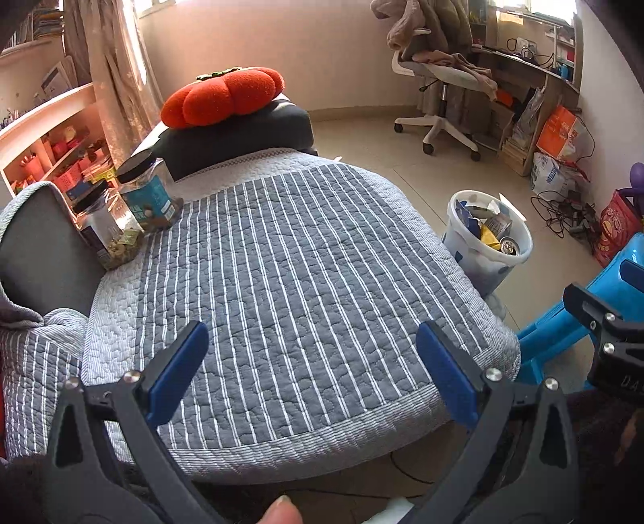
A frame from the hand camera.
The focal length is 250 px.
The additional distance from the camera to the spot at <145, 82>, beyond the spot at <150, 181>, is 18.4 in.
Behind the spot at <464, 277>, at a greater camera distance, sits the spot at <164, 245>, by 3.7 in.
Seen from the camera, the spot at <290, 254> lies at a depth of 15.4 in.
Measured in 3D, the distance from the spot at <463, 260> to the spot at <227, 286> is 15.4 in.
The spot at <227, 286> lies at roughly 14.1 in from the camera.
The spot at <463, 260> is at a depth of 14.6 in.
